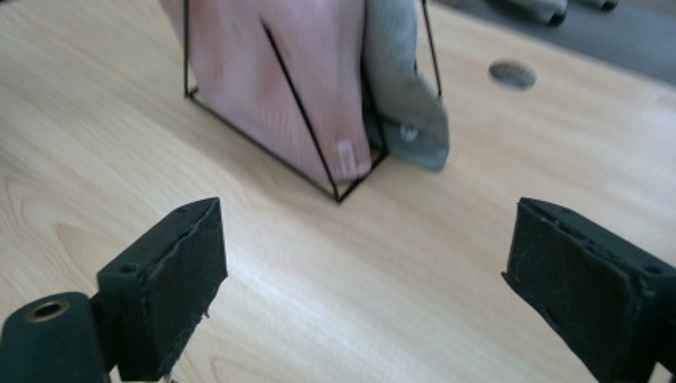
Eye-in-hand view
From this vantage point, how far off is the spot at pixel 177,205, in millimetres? Close to 259 millimetres.
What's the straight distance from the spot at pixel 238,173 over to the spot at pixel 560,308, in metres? The distance is about 0.243 metres.
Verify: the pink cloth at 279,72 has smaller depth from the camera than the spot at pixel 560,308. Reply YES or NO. NO
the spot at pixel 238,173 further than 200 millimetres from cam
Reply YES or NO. YES
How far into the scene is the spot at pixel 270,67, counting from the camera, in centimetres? I'd estimate 22.4 centimetres.
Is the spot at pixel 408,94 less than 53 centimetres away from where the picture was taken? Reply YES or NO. YES
